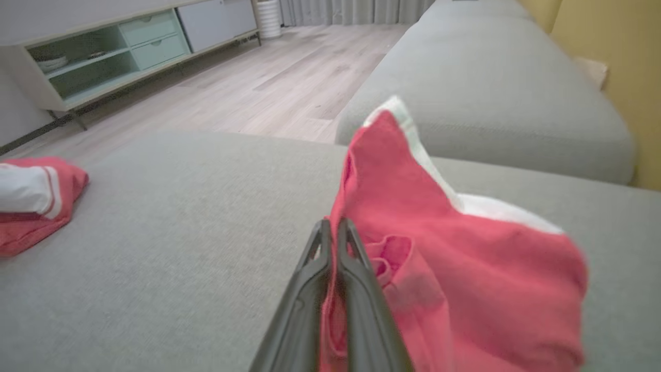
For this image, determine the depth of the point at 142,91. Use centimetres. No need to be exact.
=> Approx. 200 centimetres.
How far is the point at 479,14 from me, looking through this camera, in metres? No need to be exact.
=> Approx. 1.10 metres.
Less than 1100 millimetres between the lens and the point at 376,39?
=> No.
